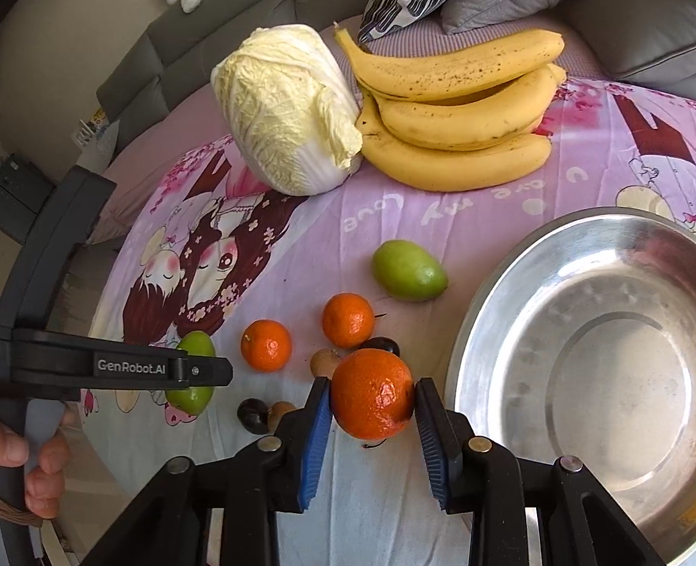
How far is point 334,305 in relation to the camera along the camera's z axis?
206 mm

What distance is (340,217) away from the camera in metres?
0.273

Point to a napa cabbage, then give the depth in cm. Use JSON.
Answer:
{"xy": [284, 109], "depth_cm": 19.3}

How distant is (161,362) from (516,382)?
18.9cm

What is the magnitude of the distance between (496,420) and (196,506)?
0.160 meters

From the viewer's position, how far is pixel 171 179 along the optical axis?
52.1cm

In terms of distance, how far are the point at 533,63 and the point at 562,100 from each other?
0.123 m

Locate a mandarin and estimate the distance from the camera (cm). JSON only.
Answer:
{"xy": [372, 394], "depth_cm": 10.6}

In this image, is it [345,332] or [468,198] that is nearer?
[345,332]

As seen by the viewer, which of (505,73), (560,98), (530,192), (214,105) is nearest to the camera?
(505,73)

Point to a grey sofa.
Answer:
[188,49]

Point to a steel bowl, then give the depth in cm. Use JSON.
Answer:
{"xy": [612, 377], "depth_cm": 13.2}

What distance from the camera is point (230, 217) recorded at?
35.3 centimetres

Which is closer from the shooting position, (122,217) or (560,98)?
(560,98)

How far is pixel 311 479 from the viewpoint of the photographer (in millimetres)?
71

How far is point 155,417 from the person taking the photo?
0.274 meters

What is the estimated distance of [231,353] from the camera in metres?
0.264

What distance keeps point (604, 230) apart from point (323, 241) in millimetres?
224

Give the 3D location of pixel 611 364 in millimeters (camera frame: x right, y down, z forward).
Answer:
(162, 48, 135)

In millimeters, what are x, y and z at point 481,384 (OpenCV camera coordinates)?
(75, 57, 156)

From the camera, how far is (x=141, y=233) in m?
0.467
